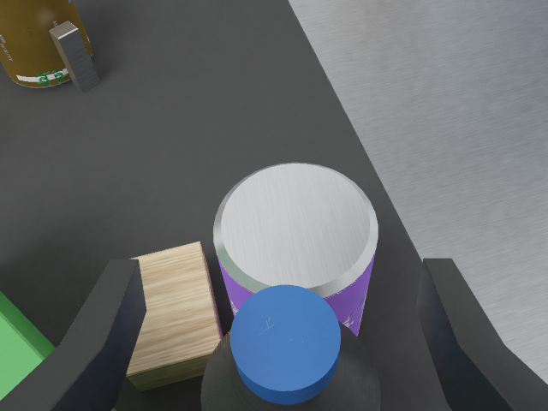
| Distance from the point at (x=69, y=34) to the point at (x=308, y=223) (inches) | 11.0 |
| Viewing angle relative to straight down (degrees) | 35 |
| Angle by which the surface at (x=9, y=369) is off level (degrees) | 0 |
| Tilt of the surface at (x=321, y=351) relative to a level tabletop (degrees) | 0 |
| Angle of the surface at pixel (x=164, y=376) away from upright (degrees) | 0 |
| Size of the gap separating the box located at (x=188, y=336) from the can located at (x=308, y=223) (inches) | 0.4 |
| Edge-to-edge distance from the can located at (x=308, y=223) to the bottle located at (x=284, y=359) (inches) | 0.3 |
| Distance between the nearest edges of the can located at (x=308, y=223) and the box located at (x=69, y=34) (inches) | 9.1 |
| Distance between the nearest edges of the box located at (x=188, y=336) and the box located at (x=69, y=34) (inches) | 7.4 |
